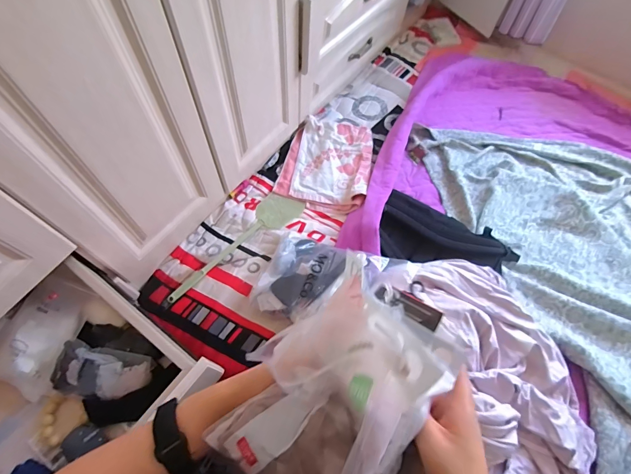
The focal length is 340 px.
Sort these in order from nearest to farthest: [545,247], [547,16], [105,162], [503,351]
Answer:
[105,162] → [503,351] → [545,247] → [547,16]

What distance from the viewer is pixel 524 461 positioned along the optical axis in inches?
30.25

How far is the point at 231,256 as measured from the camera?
0.988 m

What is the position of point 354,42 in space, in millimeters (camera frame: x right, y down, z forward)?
(127, -629, 1089)

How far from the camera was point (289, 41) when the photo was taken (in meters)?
0.844

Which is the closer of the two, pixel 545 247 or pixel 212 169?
pixel 212 169

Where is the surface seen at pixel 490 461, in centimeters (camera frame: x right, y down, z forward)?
(37.1, 47.6, 71.1)

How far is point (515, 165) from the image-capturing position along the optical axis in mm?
1157

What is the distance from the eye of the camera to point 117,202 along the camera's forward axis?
0.705m

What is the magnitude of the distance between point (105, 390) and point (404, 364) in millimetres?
636

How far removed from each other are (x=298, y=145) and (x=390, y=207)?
0.385m

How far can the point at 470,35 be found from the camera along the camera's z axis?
142.2cm

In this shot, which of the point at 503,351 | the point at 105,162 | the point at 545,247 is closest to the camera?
the point at 105,162

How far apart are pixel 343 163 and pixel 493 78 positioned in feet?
2.430

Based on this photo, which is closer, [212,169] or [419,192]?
[212,169]

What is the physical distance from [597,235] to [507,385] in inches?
24.69

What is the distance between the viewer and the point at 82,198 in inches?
24.68

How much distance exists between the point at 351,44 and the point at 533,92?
0.788 metres

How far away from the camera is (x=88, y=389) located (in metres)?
0.634

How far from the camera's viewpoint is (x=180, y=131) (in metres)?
0.733

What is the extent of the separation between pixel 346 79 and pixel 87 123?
3.039 feet

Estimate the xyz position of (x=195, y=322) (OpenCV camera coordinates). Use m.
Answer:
(-0.317, 0.226, 0.890)

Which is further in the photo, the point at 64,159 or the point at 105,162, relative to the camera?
the point at 105,162
